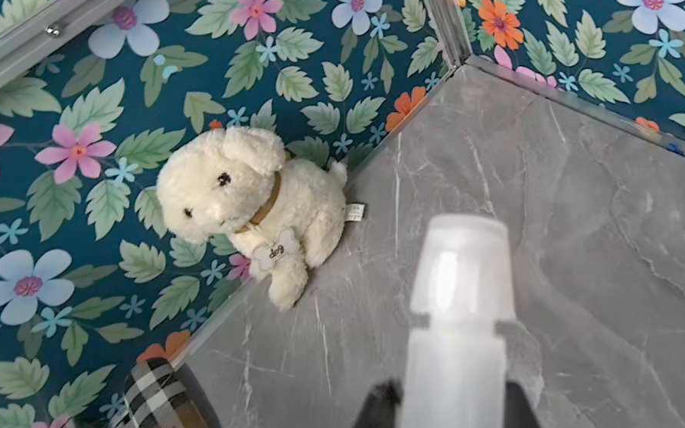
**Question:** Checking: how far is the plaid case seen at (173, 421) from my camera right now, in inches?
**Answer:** 25.9

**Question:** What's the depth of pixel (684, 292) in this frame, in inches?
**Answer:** 19.8

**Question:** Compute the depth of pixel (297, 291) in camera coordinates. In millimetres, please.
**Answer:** 709

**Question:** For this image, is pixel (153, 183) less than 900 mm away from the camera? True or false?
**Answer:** True

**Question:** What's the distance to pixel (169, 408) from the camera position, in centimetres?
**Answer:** 67.0

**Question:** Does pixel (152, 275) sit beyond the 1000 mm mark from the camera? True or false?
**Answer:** False

